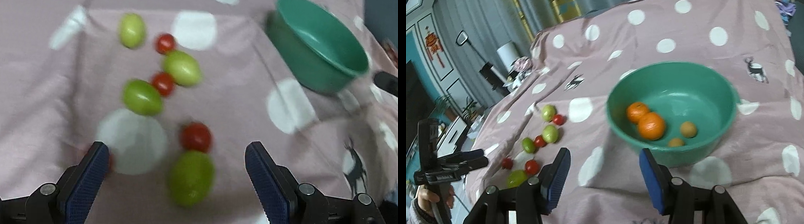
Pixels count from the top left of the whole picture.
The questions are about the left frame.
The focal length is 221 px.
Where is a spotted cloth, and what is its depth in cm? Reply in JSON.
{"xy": [1, 55], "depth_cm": 22.7}
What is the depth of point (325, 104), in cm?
29.4
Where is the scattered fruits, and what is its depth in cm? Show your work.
Position in the image: (166, 84)
Edges: (156, 74), (172, 93)
Size in the image = √((172 - 156)² + (93 - 74)²) = 25 px
Actual size ≈ 2.7 cm
Distance from the camera = focal length × actual size / size in the image = 221 × 2.7 / 25 = 23.9 cm
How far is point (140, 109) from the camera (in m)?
0.211
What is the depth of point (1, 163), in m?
0.138
